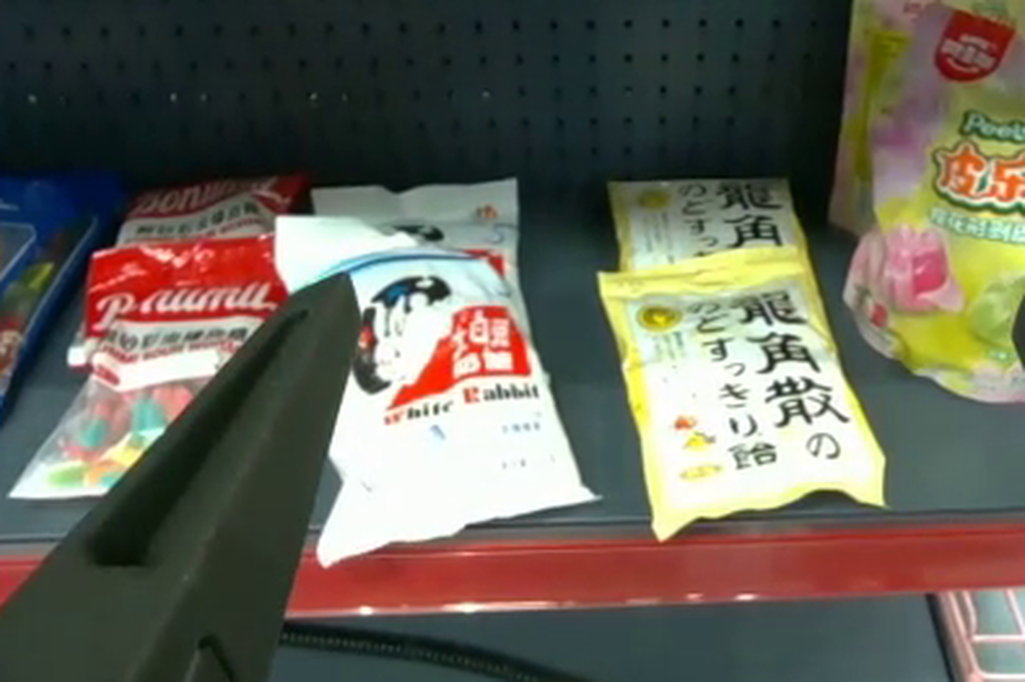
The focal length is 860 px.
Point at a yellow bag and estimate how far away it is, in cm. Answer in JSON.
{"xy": [735, 398], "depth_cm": 44.7}
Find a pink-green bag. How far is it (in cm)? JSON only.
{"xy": [1008, 177], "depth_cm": 41.2}
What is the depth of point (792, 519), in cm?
41.0
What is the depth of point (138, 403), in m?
0.436
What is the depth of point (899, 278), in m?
0.467
